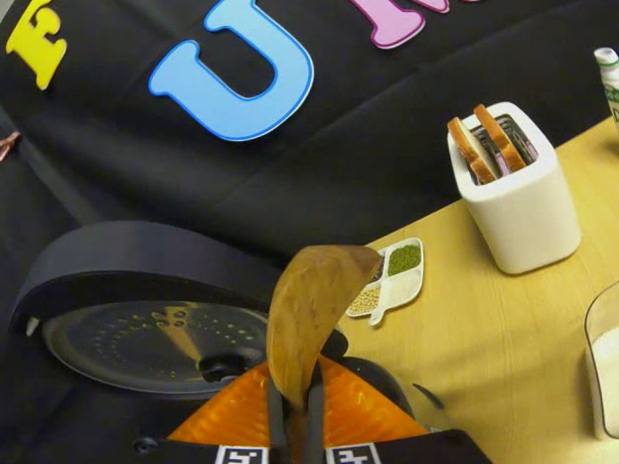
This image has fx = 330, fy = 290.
Operator: Am I right that the surface at x=530, y=265 is closer to the camera than the surface at x=191, y=107, or not?
Robot: yep
Operator: Find the depth of the surface at x=293, y=40. Give it in cm.
Robot: 51.5
Operator: Could you check which is nearer to the camera, the surface at x=496, y=250 or the surface at x=259, y=387?
Robot: surface at x=259, y=387
Operator: Depth to the surface at x=370, y=106, please. Give it in cm.
Robot: 57.8
Operator: Where along the depth axis is the surface at x=398, y=80, counting from the camera (cm)?
Robot: 53.2
Operator: How far does the surface at x=496, y=250 sit from the surface at x=293, y=40 (cm)?
Robot: 54.5
Operator: What's the length of the vector from the surface at x=530, y=265 to the surface at x=370, y=106 (cm)?
Robot: 43.8
